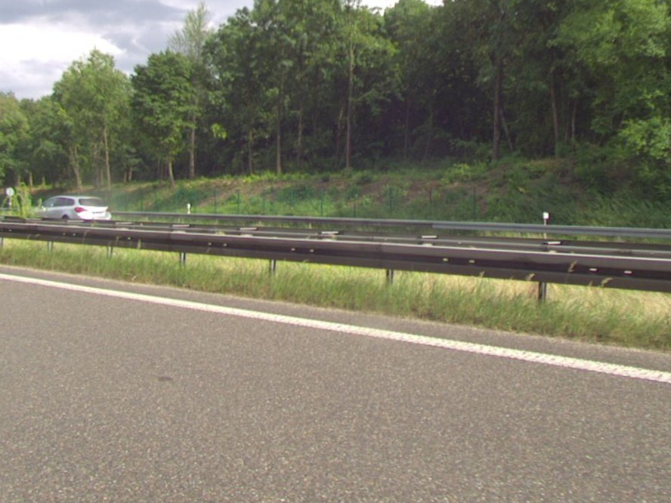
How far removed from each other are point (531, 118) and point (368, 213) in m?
15.4

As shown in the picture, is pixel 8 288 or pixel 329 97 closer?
pixel 8 288

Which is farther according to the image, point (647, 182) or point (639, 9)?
point (647, 182)

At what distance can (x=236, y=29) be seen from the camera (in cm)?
6151

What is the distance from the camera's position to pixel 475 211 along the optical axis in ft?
120

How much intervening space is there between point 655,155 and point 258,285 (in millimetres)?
24120

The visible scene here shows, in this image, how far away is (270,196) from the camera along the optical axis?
5021 cm

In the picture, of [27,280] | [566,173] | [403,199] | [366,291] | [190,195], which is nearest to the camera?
[366,291]

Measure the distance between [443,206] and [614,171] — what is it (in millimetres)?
9046

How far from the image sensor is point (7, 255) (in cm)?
1408

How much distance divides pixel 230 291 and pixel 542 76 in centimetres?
3998

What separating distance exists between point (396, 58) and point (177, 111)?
18153 mm

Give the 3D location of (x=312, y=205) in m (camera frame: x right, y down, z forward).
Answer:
(-1.37, -2.66, 43.96)

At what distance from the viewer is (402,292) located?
28.0ft

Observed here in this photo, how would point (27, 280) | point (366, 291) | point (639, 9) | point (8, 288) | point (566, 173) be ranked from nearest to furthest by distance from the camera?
point (366, 291) < point (8, 288) < point (27, 280) < point (639, 9) < point (566, 173)

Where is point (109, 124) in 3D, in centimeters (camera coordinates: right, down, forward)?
(-2331, -1262, 7575)

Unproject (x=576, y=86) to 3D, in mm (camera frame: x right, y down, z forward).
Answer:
(12408, -8279, 38703)

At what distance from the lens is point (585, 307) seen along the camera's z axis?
781 cm

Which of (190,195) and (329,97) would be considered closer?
(190,195)

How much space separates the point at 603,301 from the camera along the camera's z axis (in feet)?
28.3

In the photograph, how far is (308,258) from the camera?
9.74 meters

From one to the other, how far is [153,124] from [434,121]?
2306 centimetres

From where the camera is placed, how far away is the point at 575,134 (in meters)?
41.4
